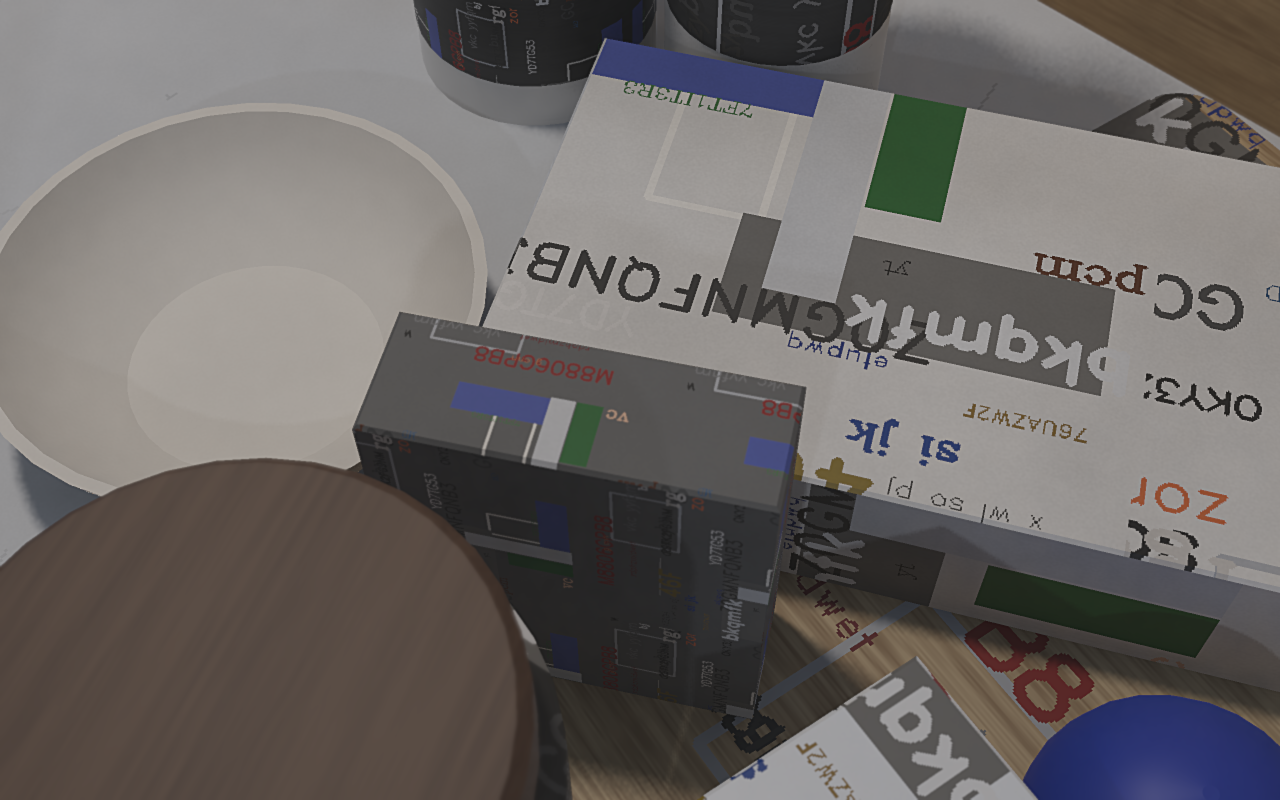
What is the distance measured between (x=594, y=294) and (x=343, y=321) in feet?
0.255

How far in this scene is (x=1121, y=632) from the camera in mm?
340

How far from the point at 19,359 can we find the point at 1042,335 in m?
0.234

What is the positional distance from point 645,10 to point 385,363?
0.185 m

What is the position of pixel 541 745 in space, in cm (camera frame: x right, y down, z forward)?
(-1.3, 4.5, 20.7)

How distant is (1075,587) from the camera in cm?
33.0

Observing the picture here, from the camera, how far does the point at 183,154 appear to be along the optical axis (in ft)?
1.308

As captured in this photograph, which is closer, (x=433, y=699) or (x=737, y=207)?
(x=433, y=699)

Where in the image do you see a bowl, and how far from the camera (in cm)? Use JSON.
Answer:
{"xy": [222, 290], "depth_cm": 40.3}

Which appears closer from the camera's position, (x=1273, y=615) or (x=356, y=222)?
(x=1273, y=615)

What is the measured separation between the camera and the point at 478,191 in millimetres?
427

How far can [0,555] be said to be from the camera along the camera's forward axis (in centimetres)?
36.4

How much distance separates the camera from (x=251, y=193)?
40.6 centimetres

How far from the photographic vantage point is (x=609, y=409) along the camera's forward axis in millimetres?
279

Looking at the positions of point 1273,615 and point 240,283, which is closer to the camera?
point 1273,615

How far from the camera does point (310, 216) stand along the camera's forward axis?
0.406 m

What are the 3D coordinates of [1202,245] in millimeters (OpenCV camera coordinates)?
(129, -35, 361)

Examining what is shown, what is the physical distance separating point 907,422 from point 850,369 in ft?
0.058
